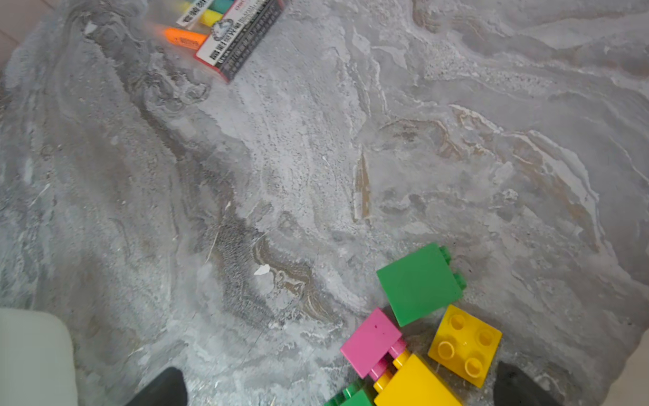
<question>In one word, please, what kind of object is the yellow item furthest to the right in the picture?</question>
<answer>Block</answer>
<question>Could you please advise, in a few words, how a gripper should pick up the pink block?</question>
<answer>Grip its opposite sides gently.</answer>
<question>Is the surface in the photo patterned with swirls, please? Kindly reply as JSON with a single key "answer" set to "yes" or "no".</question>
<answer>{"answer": "yes"}</answer>
<question>Tell me the distance from the viewpoint to the pink lego at <372, 341>. Round it. Reply in plain English.</question>
<answer>Around 7 inches.</answer>
<question>Answer this for the image: the surface at <17, 182> closer to the camera than the surface at <386, 38>?</question>
<answer>Nope</answer>
